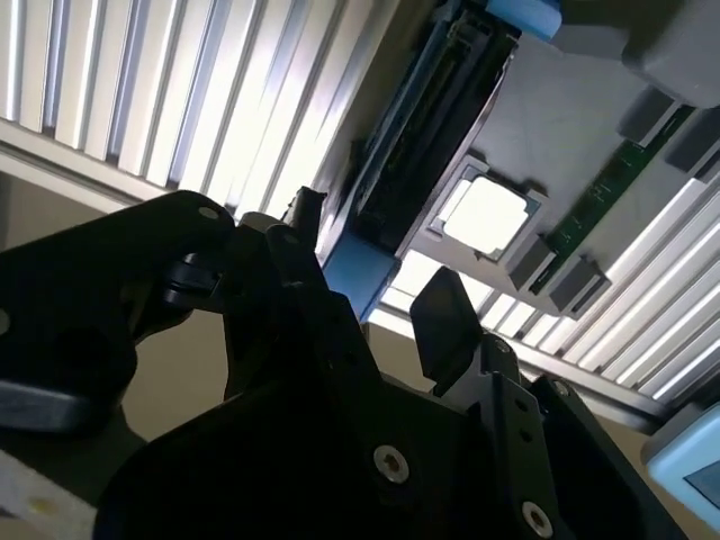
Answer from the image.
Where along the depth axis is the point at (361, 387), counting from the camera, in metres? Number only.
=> 0.077
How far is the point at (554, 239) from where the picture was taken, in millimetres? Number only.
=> 289
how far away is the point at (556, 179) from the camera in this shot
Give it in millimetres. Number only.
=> 274
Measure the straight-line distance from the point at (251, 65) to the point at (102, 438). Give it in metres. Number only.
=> 0.244
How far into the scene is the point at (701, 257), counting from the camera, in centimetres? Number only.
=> 30.1
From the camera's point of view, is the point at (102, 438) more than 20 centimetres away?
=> No.
